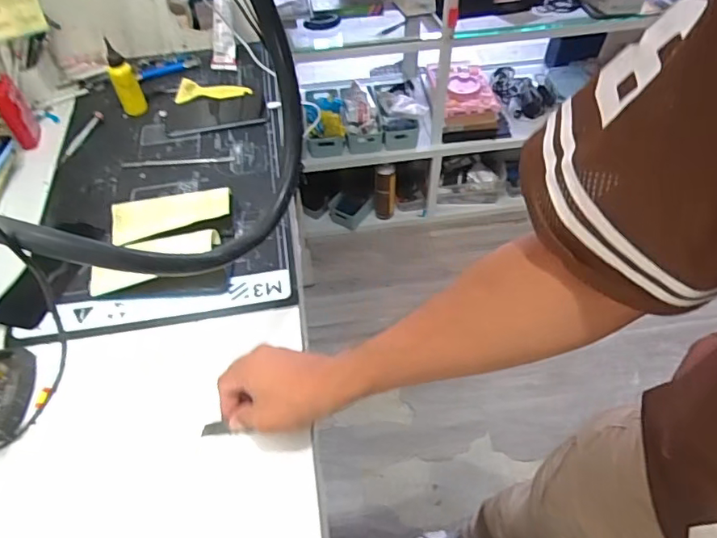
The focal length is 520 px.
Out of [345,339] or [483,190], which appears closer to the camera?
[345,339]

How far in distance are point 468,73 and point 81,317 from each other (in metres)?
1.36

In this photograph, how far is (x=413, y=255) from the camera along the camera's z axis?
162.4 cm

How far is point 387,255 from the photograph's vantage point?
5.341ft

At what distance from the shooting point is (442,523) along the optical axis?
118.3cm

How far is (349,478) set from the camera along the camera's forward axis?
1230mm

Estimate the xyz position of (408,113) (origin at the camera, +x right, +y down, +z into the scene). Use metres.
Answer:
(0.137, -0.429, 1.434)

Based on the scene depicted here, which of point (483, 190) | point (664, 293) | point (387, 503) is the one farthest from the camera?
point (483, 190)

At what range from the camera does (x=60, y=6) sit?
2.635 ft

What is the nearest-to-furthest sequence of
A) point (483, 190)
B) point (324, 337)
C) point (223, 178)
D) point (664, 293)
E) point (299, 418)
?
1. point (664, 293)
2. point (299, 418)
3. point (223, 178)
4. point (324, 337)
5. point (483, 190)

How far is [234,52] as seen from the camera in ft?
2.88

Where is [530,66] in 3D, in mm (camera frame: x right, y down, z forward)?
(548, -643, 1652)

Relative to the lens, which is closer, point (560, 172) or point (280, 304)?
point (560, 172)

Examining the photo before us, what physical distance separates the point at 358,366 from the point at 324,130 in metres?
1.09

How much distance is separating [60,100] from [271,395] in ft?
2.22

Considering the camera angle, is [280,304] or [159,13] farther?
[159,13]

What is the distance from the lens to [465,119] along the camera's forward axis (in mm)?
1493

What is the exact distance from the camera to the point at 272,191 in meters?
0.71

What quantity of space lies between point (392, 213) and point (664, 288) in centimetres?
136.8

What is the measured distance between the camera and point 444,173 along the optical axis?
1665 millimetres

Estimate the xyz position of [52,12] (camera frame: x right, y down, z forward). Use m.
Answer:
(-0.472, -0.396, 0.802)

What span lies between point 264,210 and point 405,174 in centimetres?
105.0

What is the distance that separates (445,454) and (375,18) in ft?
3.64
